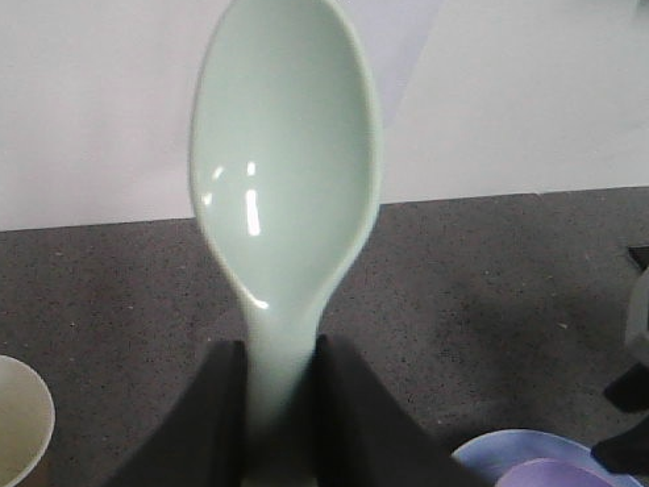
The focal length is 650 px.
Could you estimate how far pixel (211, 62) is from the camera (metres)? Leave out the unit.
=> 0.13
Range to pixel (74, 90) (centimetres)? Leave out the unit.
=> 52
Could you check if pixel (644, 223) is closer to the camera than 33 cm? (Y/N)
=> N
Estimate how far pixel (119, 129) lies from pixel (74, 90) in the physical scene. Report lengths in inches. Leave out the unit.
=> 2
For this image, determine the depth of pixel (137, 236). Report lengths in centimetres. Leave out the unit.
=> 64
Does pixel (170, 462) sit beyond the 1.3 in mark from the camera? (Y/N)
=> Y
